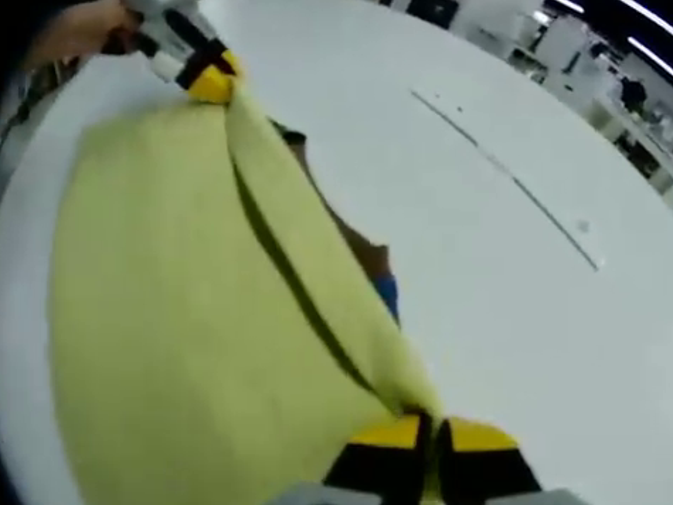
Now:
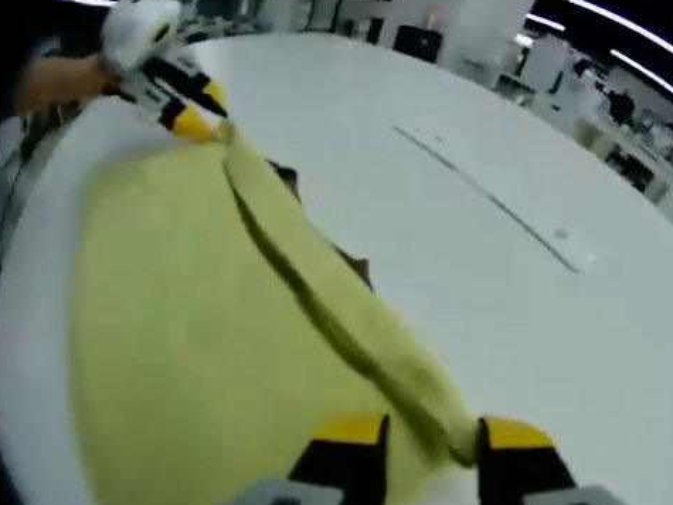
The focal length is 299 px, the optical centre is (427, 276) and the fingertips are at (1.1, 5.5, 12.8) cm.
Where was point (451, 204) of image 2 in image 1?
[473, 184]
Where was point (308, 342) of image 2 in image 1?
[304, 343]
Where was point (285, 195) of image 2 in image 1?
[291, 163]
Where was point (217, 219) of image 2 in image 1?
[212, 190]
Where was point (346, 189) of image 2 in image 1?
[359, 158]
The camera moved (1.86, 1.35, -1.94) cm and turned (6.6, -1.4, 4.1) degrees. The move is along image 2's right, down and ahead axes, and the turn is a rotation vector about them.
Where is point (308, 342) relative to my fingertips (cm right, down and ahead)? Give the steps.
In image 1: (304, 343)
Lens distortion: small
Corrected for the turn = (304, 343) rotated by (-6.6, 1.4, -4.1) degrees = (315, 388)
Parallax in y = 388 − 342 = 46 px
Pixels from centre = 388 − 276 = 112 px
Depth = (focal length × move down − pixels from centre × move ahead) ÷ parallax = (299 × 1.35 − 112 × (-1.94)) ÷ 46 = (403.65 − (-217.28)) ÷ 46 = 620.93 ÷ 46 = 13.5 cm
Right of the camera ≈ -5.8 cm
Down from the camera ≈ 3.2 cm
From the fingertips = (right, down, depth) − fingertips = (-5.8, 3.2, 13.5) − (1.1, 5.5, 12.8) = (-6.9, -2.3, 0.7) cm
Is that point where the fingertips would close? no
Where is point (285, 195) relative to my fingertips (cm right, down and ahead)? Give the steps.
In image 1: (291, 163)
Lens distortion: too large to triangulate
Estimated depth ≈ 19.0 cm
Right of the camera ≈ -10.1 cm
Down from the camera ≈ -5.8 cm
From the fingertips = (right, down, depth) − fingertips = (-10.1, -5.8, 19.0) − (1.1, 5.5, 12.8) = (-11.2, -11.3, 6.2) cm
Is that point where the fingertips would close? no
